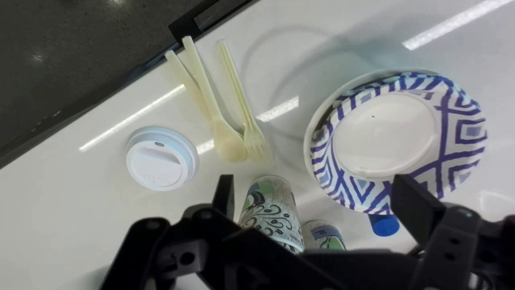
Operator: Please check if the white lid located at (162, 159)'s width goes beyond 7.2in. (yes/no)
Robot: No
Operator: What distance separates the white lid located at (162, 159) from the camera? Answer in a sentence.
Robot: Seen from the camera, the white lid located at (162, 159) lies at a depth of 358mm.
